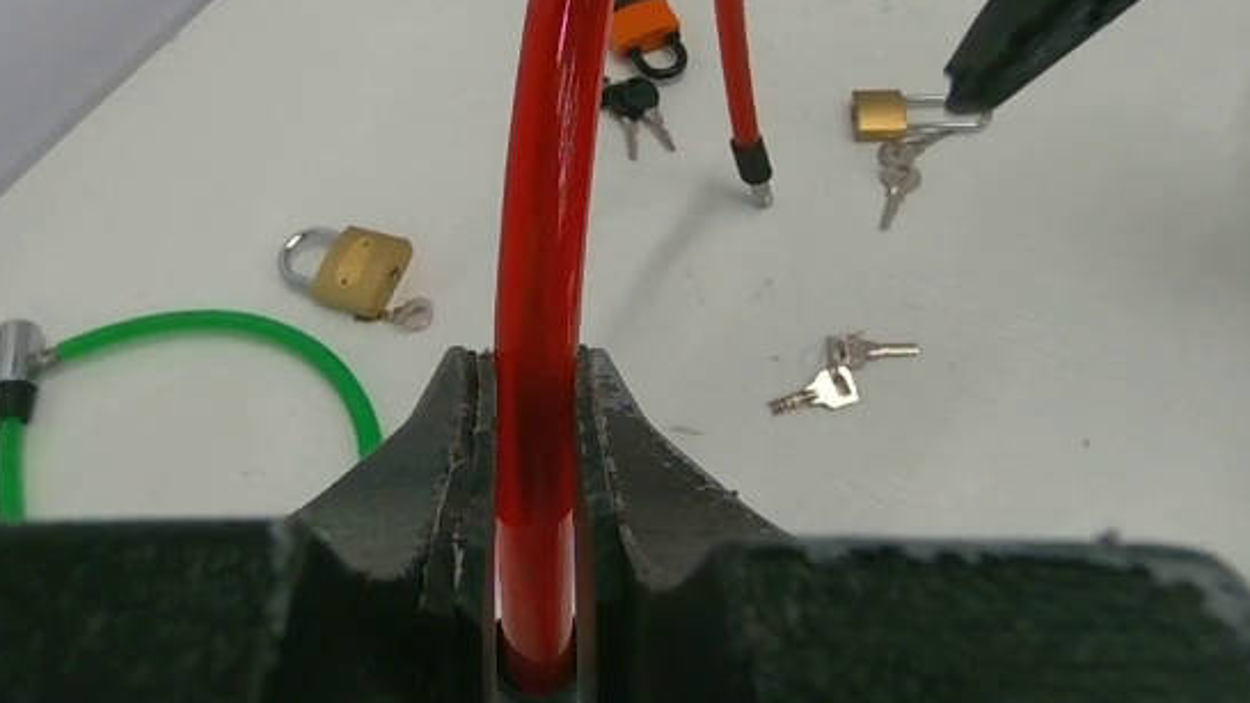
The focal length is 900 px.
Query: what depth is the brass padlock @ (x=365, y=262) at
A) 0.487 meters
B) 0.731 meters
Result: A
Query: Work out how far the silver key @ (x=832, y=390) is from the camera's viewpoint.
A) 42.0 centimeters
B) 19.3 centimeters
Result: A
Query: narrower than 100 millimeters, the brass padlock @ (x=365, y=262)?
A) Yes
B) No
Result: A
